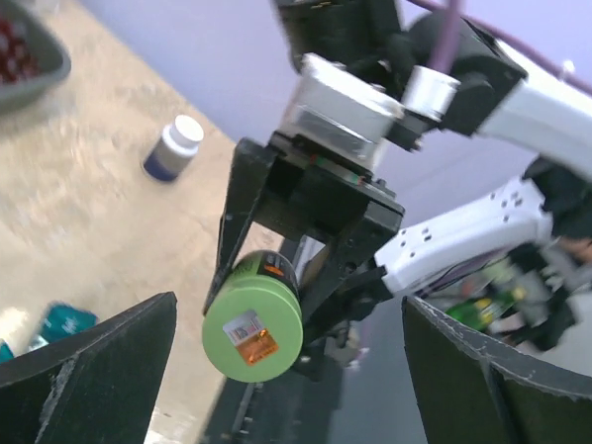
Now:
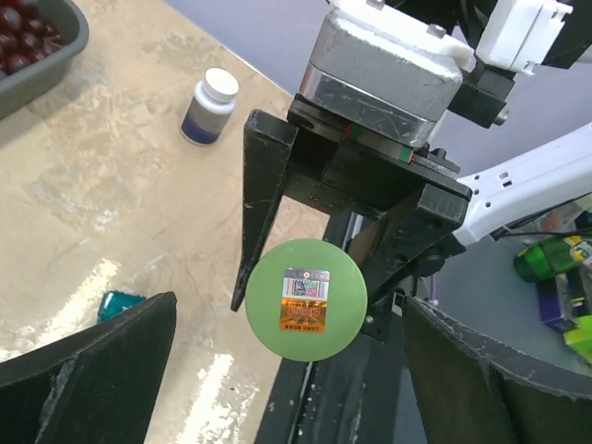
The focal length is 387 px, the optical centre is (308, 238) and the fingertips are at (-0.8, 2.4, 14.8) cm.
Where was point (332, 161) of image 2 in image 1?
[298, 184]
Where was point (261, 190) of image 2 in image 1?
[242, 203]
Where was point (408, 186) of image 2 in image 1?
[356, 206]
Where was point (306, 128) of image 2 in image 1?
[280, 156]
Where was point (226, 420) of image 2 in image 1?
out of view
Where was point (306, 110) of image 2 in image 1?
[281, 142]
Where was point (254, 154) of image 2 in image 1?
[241, 171]
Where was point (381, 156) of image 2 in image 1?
[337, 179]
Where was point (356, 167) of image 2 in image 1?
[317, 190]
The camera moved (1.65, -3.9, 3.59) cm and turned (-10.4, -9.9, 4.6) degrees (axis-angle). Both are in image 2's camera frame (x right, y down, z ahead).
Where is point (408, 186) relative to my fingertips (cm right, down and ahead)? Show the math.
In image 1: (356, 206)
Lens distortion: small
With the camera's turn undone = (356, 206) rotated by (10.4, 9.9, -4.6) degrees = (423, 124)
Shift in y = 124 - 186 = -62 px
Pixels from centre = 124 - 238 = -114 px
Depth = (focal length · move down - pixels from centre · move ahead) / shift = (387 · (-3.9) - (-114) · 3.59) / (-62) = (-1509.3 - (-409.26)) / (-62) = -1100.04 / (-62) = 17.7 cm
Right of the camera = (x - centre x) · depth / focal length = (408 - 308) · 17.7 / 387 = 4.6 cm
Down from the camera = (y - centre y) · depth / focal length = (186 - 238) · 17.7 / 387 = -2.4 cm
Offset = (right, down, depth) - fingertips = (4.6, -2.4, 17.7) - (-0.8, 2.4, 14.8) = (5.4, -4.8, 2.9) cm
Between the fingers? no
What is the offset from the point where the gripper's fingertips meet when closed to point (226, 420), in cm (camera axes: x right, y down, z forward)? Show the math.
In image 1: out of view, so can't triangulate
Estimated depth ≈ 35.0 cm
Right of the camera ≈ -7.5 cm
Down from the camera ≈ 16.7 cm
Offset = (right, down, depth) - fingertips = (-7.5, 16.7, 35.0) - (-0.8, 2.4, 14.8) = (-6.7, 14.3, 20.2) cm
Between the fingers? no
